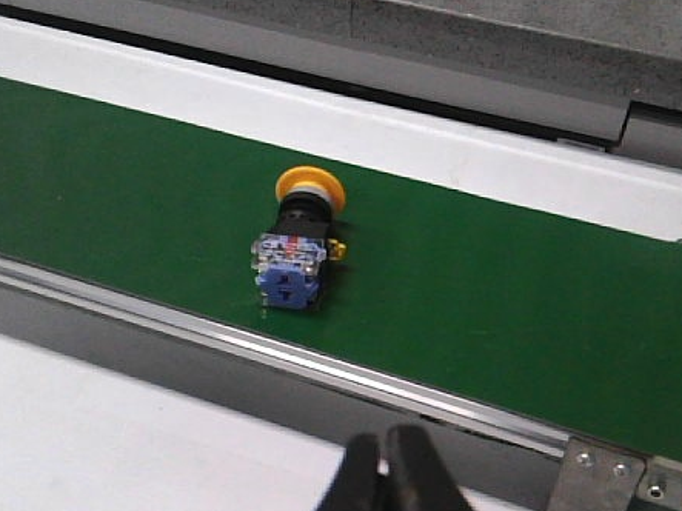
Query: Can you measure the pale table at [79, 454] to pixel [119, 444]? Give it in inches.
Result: 0.8 inches
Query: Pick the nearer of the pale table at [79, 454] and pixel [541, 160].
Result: the pale table at [79, 454]
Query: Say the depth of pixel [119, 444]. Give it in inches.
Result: 15.8 inches
